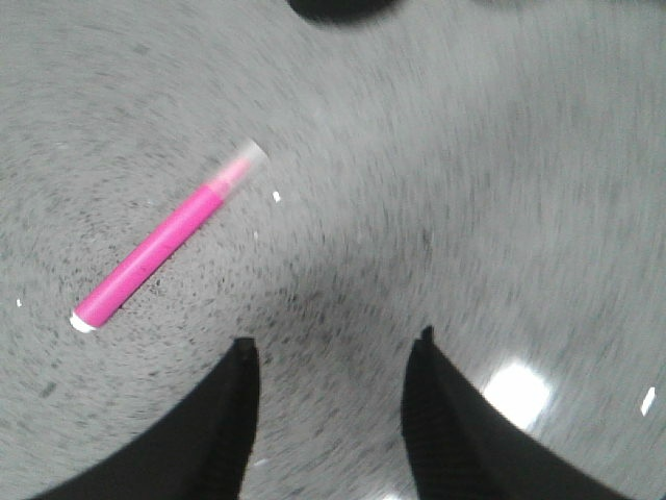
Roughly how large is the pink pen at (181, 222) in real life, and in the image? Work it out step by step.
Physical span ~ 13.4 cm
Endpoints: (75, 329), (258, 146)
Apparent span = sqrt((258 - 75)**2 + (329 - 146)**2) = 259 px
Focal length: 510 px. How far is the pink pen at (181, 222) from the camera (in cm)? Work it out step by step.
Depth = focal length * physical span / apparent span = 510 * 13.4 / 259 = 26.4 cm
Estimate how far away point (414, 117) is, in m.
0.266
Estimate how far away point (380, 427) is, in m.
0.235
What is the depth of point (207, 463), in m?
0.069
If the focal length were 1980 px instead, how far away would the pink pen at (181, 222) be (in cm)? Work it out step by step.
Depth = focal length * physical span / apparent span = 1980 * 13.4 / 259 = 102.4 cm
